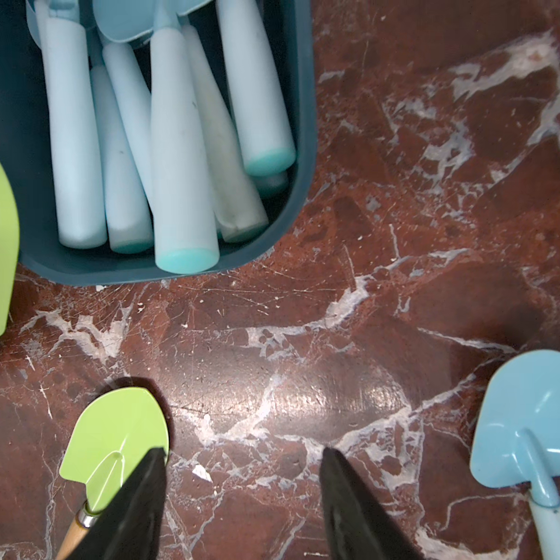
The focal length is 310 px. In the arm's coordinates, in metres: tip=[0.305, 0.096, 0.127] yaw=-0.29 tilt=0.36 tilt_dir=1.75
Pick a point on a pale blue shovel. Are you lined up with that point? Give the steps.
Pale blue shovel: pixel (542, 436)
Spot straight below the gripper: (273, 333)
Offset right in the picture ≈ 0.164 m
Offset up in the picture ≈ -0.049 m
Picture right, in the arm's axes = (cos(yaw), sin(yaw)) = (cos(-0.29), sin(-0.29)) = (0.958, -0.286)
Picture up, in the arm's axes = (-sin(yaw), cos(yaw)) = (0.286, 0.958)
Move = offset right × picture right + offset up × picture up = 0.164 × (0.958, -0.286) + (-0.049) × (0.286, 0.958) = (0.143, -0.094) m
New position = tip + move = (0.305, 0.096) + (0.143, -0.094) = (0.448, 0.002) m
Distance to move = √(0.143² + (-0.094)²) = 0.171 m
Lined up (within 0.02 m)? 0.171 ≥ 0.02, so no
